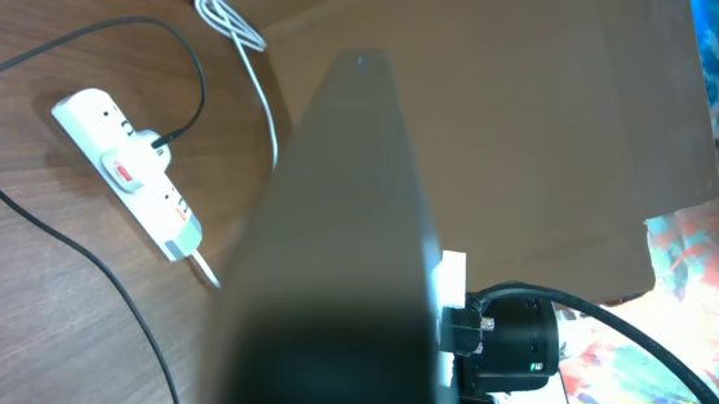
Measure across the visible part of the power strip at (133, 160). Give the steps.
Actual size ≈ 20.1 cm
Endpoints: (79, 92), (199, 242)
Size in pixels = √((199 - 79)² + (242 - 92)²) = 192 px
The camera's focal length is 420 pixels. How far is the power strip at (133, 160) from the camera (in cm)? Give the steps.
Distance = focal length · actual size / size in pixels = 420 · 20.1 / 192 = 44.0 cm
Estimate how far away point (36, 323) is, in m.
0.348
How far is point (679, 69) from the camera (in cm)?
74.6
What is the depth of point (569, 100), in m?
0.789
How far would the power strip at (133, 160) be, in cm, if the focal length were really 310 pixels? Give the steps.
Distance = focal length · actual size / size in pixels = 310 · 20.1 / 192 = 32.5 cm
